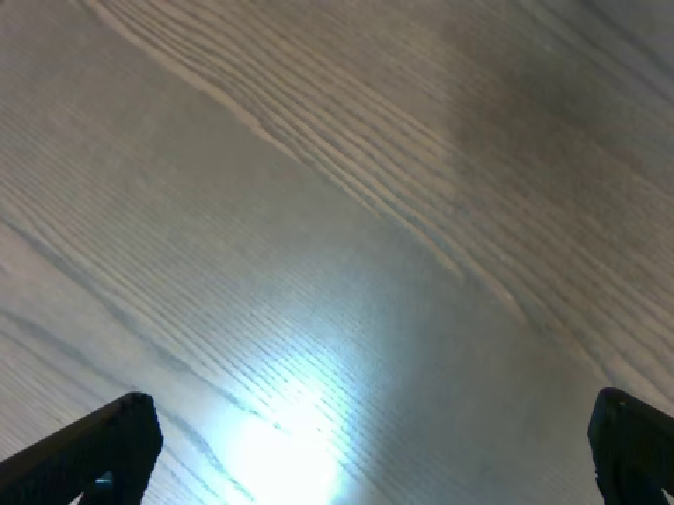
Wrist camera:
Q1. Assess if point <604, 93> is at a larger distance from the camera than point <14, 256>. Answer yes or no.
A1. no

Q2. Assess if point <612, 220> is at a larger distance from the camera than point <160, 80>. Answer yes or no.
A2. no

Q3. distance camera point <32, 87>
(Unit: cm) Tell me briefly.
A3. About 40.8 cm.

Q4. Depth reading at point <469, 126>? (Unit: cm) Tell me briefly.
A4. It's roughly 35.1 cm from the lens.

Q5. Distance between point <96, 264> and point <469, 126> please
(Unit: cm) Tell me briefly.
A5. Straight line: 33.1 cm.

